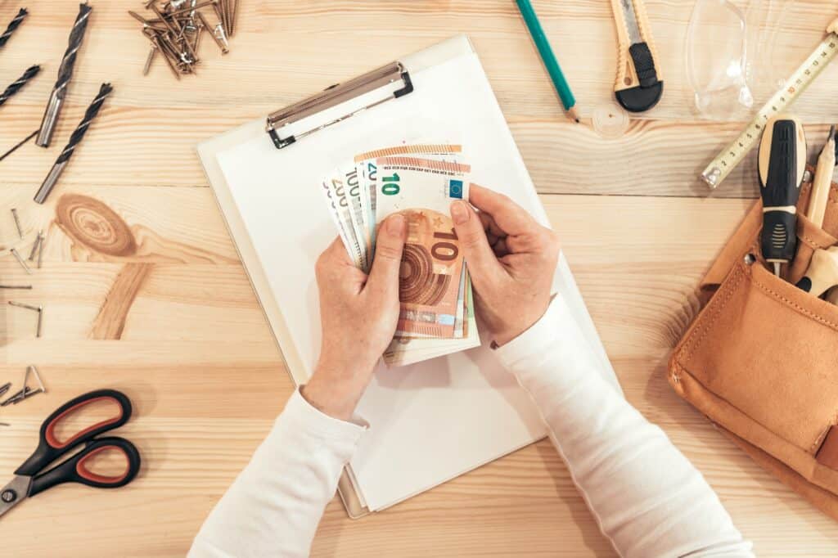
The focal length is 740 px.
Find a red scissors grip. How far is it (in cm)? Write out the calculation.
Pixel: (81, 437)
Edge pixels: (15, 471), (124, 393)
Apparent span = √((124 - 15)² + (471 - 393)²) = 134 px
Real span ≈ 10.3 cm
Distance from the camera = focal length · real span / apparent span = 740 · 10.3 / 134 = 56.9 cm
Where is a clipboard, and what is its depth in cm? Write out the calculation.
Pixel: (299, 230)
Edge pixels: (335, 85), (443, 481)
Apparent span = √((443 - 335)² + (481 - 85)²) = 410 px
Real span ≈ 32.5 cm
Distance from the camera = focal length · real span / apparent span = 740 · 32.5 / 410 = 58.7 cm
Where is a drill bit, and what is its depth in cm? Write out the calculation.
Pixel: (72, 143)
Edge pixels: (37, 202), (109, 83)
Apparent span = √((109 - 37)² + (202 - 83)²) = 139 px
Real span ≈ 10.9 cm
Distance from the camera = focal length · real span / apparent span = 740 · 10.9 / 139 = 58.0 cm
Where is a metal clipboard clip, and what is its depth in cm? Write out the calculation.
Pixel: (338, 99)
Edge pixels: (268, 131), (407, 72)
Apparent span = √((407 - 268)² + (131 - 72)²) = 151 px
Real span ≈ 11.7 cm
Distance from the camera = focal length · real span / apparent span = 740 · 11.7 / 151 = 57.3 cm
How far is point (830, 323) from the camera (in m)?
0.540
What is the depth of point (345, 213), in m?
0.538
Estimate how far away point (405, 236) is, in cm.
54.6
